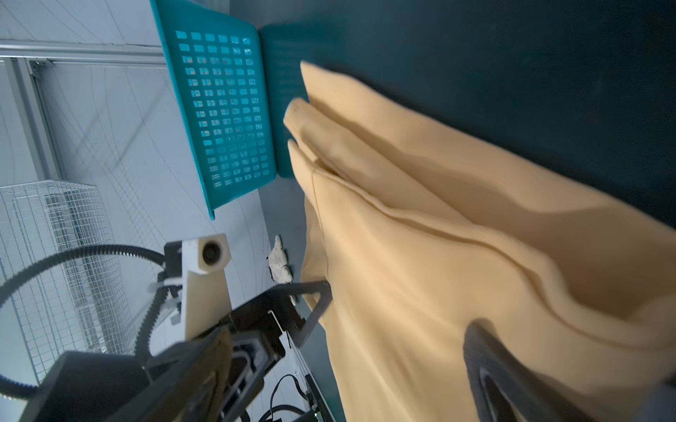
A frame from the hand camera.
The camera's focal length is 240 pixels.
Which direction in the camera image, left or right, would you advise sending the gripper so it ends up nearer the mustard skirt seen at (438, 256)?
=> Right
To drag the teal basket seen at (226, 109) toward the centre of the photo, which way should it be pulled, right or left?
=> Right
